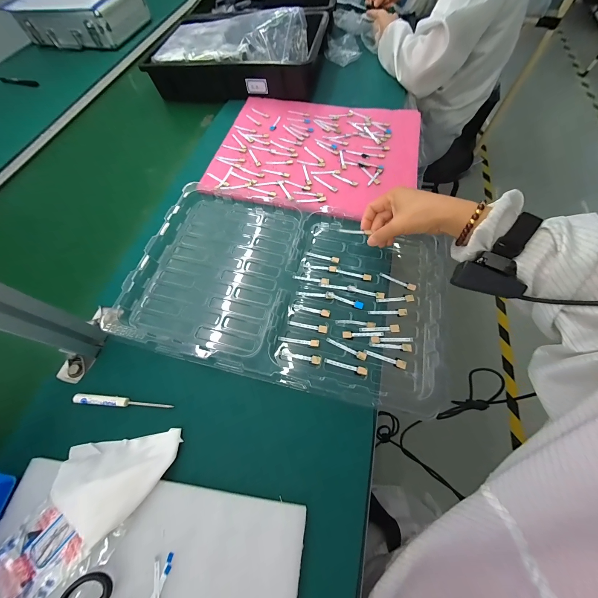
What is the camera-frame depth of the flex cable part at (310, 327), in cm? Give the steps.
Edge pixels: (287, 323), (328, 329)
Actual size across the view ≈ 6.2 cm
Size in the image = √((328 - 287)² + (329 - 323)²) = 41 px
Focal length ≈ 250 px
Distance from the camera = focal length · actual size / size in the image = 250 · 6.2 / 41 = 37.8 cm
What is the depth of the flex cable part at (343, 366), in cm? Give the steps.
Edge pixels: (324, 362), (367, 372)
Actual size across the view ≈ 6.3 cm
Size in the image = √((367 - 324)² + (372 - 362)²) = 44 px
Distance from the camera = focal length · actual size / size in the image = 250 · 6.3 / 44 = 35.8 cm
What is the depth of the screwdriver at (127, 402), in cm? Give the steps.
Edge pixels: (72, 398), (174, 406)
Actual size across the view ≈ 13.5 cm
Size in the image = √((174 - 72)² + (406 - 398)²) = 102 px
Distance from the camera = focal length · actual size / size in the image = 250 · 13.5 / 102 = 33.1 cm
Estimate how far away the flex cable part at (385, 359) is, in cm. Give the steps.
Edge pixels: (363, 351), (406, 366)
Actual size across the view ≈ 6.5 cm
Size in the image = √((406 - 363)² + (366 - 351)²) = 46 px
Distance from the camera = focal length · actual size / size in the image = 250 · 6.5 / 46 = 35.3 cm
